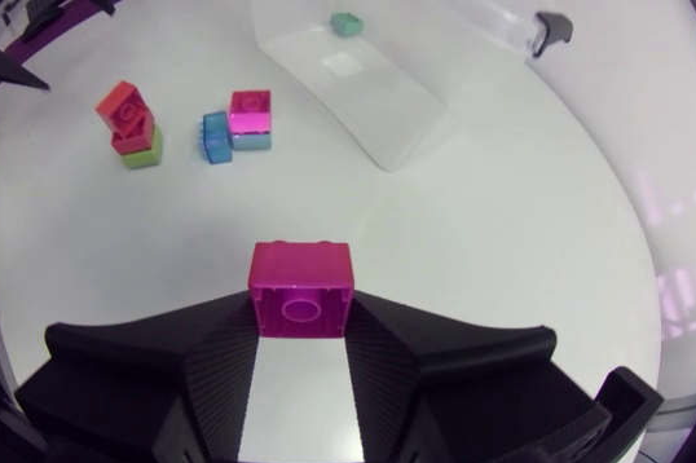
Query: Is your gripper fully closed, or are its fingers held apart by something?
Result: Held apart, gripping a brick
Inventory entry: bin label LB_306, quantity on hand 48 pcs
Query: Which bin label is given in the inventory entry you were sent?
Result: LB_306
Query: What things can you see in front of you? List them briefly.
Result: Toy bricks, a clear plastic bin, black gripper fingers, a white table
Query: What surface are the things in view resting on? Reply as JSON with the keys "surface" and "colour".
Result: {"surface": "table", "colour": "white"}
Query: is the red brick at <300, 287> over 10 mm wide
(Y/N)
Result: Y.
